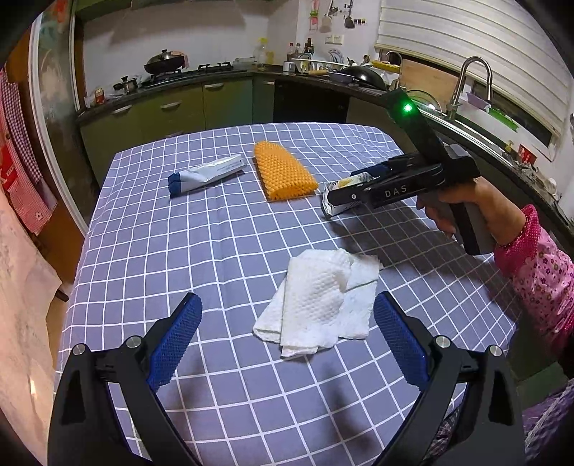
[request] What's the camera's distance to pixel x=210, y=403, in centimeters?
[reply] Approximately 12 centimeters.
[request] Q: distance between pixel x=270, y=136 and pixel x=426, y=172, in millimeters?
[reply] Approximately 341 millimeters.
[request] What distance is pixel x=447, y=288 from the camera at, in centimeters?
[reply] Approximately 20 centimeters.
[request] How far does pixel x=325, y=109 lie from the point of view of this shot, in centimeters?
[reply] Approximately 101 centimeters.
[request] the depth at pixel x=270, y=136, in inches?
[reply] Approximately 17 inches.
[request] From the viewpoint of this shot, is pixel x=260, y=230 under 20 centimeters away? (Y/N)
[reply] N.
